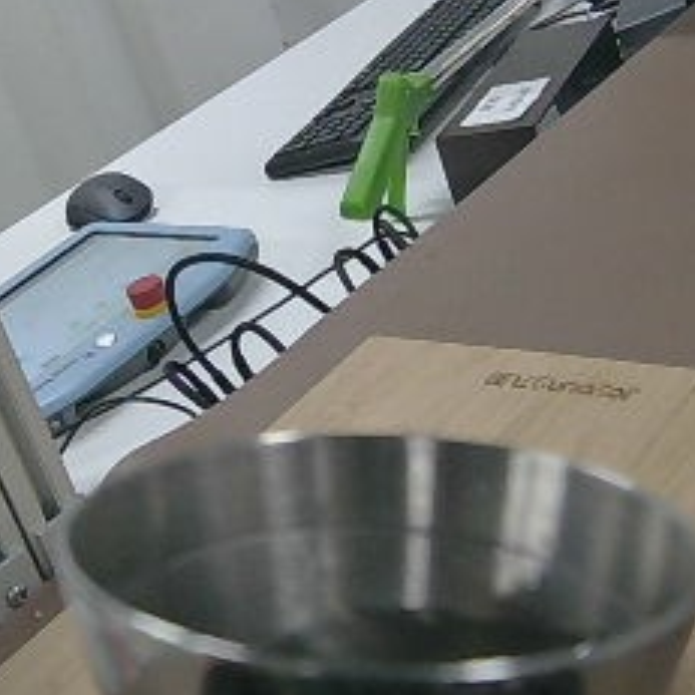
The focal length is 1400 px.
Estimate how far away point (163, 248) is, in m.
1.150
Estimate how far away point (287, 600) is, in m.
0.183
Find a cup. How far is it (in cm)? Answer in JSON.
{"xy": [395, 600], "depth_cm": 18.4}
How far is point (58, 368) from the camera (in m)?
0.989
